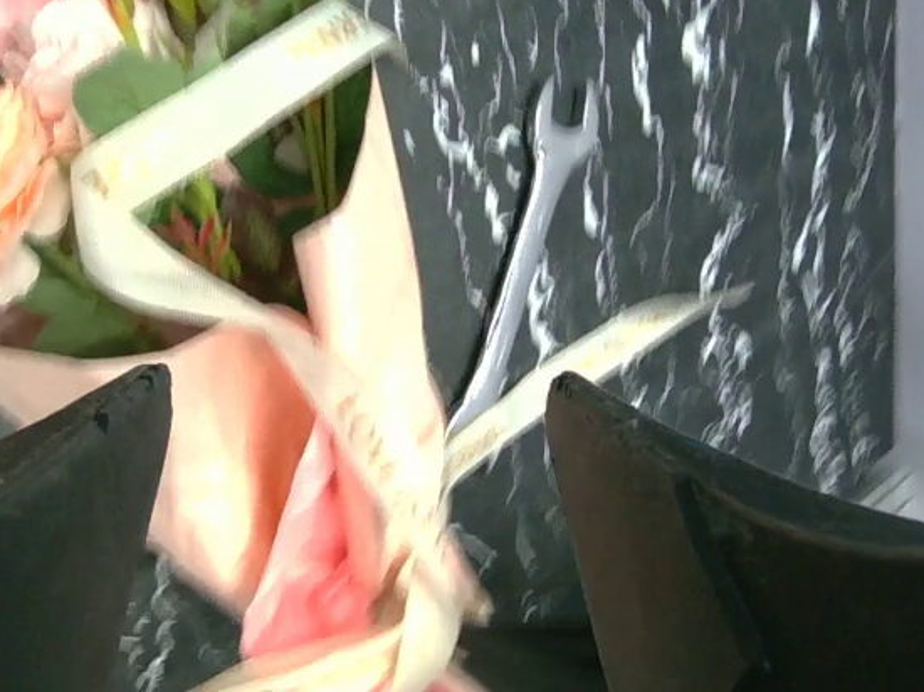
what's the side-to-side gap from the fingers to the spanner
right: 11.1 centimeters
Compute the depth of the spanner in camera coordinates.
39.6 centimeters
